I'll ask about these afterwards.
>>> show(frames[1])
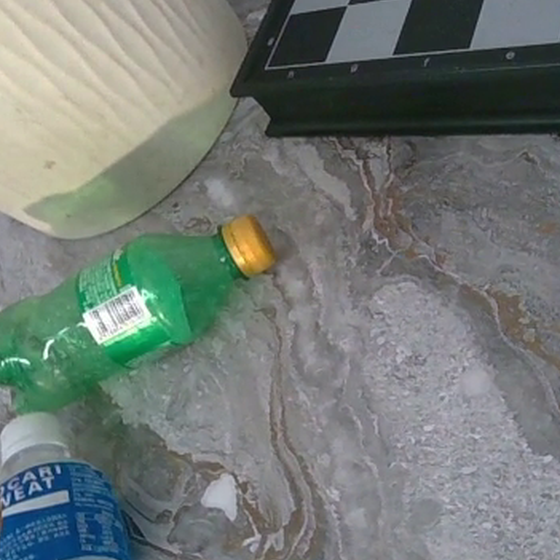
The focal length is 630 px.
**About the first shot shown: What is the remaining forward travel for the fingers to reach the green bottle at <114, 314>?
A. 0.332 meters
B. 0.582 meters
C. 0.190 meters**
C. 0.190 meters

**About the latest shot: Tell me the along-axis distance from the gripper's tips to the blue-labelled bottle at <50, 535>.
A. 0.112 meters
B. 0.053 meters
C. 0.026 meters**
A. 0.112 meters

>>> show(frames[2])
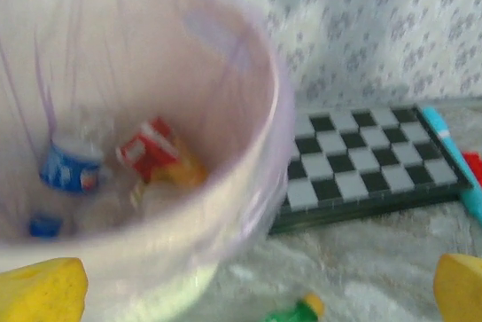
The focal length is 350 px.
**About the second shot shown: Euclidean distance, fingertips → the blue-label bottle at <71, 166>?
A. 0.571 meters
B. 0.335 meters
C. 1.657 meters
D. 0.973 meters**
B. 0.335 meters

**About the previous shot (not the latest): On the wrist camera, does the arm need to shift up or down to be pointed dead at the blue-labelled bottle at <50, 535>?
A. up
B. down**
B. down

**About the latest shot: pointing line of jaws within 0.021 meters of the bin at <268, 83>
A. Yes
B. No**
A. Yes

